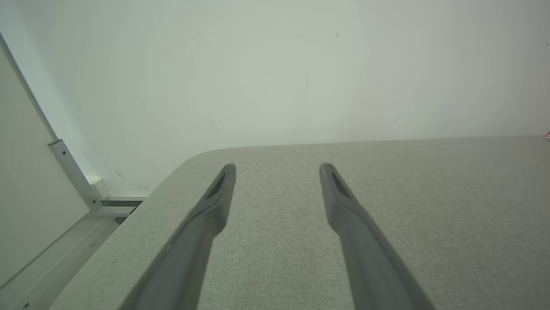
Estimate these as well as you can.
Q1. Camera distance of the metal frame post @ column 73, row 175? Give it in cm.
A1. 79.1 cm

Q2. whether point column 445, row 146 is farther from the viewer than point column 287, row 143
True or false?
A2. False

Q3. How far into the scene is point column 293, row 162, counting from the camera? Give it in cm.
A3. 44.1 cm

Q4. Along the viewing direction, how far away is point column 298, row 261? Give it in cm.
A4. 24.8 cm

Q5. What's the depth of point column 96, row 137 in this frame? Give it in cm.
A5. 80.0 cm

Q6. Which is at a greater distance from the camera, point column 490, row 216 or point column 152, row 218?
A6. Point column 152, row 218

